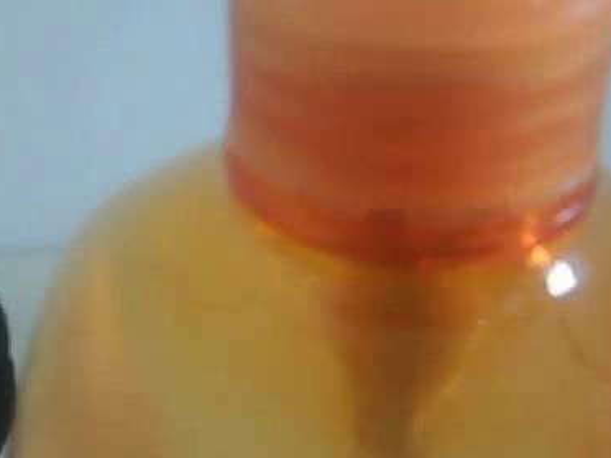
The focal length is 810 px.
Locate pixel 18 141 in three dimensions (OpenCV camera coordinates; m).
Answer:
(-0.136, -0.042, 0.396)

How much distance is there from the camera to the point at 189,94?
383mm

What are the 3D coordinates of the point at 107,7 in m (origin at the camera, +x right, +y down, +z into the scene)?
(-0.087, -0.098, 0.357)

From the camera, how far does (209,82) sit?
38.0cm

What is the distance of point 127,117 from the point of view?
389 mm

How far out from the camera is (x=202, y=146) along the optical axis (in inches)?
15.75

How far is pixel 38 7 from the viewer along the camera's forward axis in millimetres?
356

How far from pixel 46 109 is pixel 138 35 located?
0.193ft

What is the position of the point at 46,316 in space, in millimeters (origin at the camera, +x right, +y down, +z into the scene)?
(-118, 39, 385)

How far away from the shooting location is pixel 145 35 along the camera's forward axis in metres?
0.365

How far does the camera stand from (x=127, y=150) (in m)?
0.400

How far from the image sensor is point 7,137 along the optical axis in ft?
1.290

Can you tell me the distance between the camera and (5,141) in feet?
1.296

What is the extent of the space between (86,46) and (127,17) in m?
0.024
